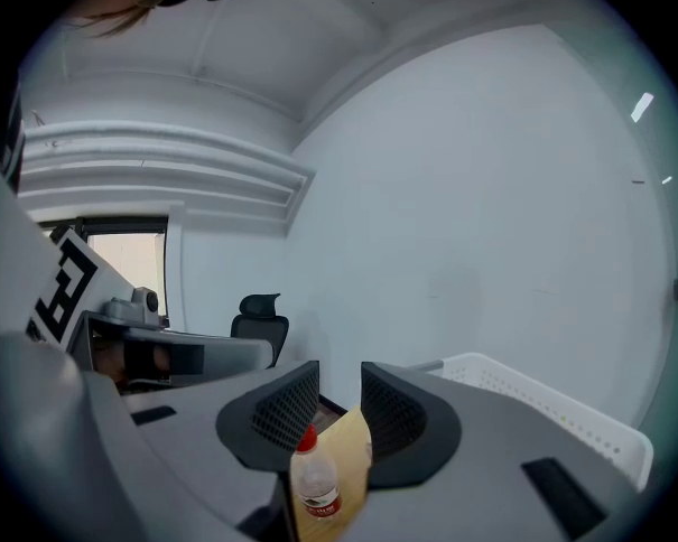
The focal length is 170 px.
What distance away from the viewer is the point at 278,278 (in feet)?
4.961

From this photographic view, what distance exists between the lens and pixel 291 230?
1513 mm

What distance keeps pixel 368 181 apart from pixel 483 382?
1024mm

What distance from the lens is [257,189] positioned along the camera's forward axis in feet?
4.495

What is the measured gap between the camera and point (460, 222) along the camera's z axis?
612mm

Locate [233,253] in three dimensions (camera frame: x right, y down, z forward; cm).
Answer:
(-85.5, -14.7, 125.8)

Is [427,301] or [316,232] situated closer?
[427,301]

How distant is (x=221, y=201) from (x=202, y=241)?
373mm

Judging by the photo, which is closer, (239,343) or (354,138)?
(239,343)

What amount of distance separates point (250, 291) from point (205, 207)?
0.777m

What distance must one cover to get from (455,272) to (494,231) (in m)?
0.233

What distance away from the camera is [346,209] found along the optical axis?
1050mm

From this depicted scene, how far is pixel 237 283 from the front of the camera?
4.130 feet

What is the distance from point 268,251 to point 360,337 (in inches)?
42.16

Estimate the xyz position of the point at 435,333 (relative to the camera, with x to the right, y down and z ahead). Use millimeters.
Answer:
(444, 284, 690)

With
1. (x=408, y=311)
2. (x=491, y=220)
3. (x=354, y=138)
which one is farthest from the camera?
(x=354, y=138)

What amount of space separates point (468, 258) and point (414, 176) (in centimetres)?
46.7

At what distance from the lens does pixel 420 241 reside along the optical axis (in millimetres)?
739

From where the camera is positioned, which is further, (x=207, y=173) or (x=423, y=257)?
(x=207, y=173)

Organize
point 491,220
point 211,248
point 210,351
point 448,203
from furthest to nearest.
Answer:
point 211,248
point 448,203
point 491,220
point 210,351

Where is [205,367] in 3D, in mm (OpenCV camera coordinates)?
(-84, 60, 81)

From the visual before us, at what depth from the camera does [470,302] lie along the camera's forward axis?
23.22 inches

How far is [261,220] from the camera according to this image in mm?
1437
